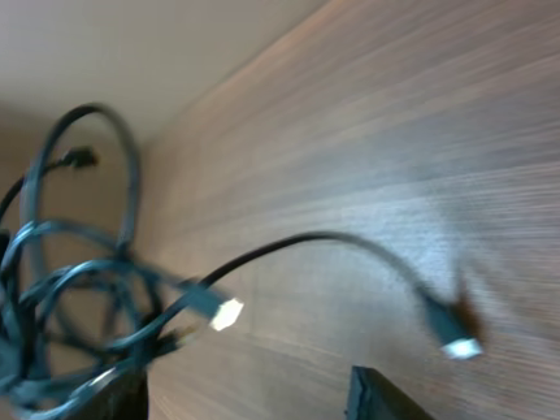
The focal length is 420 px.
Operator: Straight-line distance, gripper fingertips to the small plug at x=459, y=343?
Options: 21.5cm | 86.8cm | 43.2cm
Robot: 21.5cm
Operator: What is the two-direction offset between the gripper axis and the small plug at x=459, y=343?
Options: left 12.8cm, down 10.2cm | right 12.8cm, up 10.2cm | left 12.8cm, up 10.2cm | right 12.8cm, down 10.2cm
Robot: right 12.8cm, down 10.2cm
